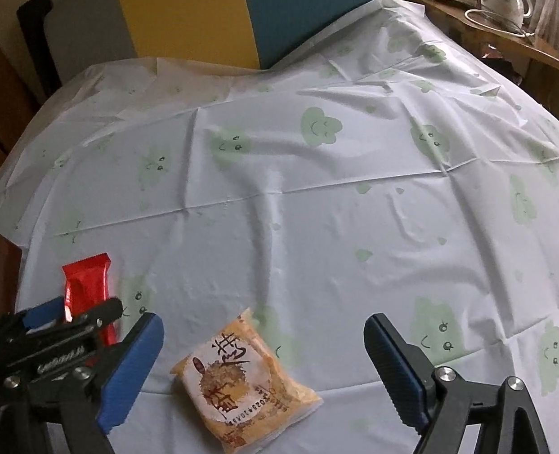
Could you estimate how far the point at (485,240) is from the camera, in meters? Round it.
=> 0.19 m.
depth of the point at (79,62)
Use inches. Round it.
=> 26 in.
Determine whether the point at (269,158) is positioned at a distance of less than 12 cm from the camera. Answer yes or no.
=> No.
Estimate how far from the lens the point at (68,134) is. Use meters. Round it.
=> 0.44 m.
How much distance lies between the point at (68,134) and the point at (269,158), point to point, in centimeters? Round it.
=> 50 cm.
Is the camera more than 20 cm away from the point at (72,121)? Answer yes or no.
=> Yes.
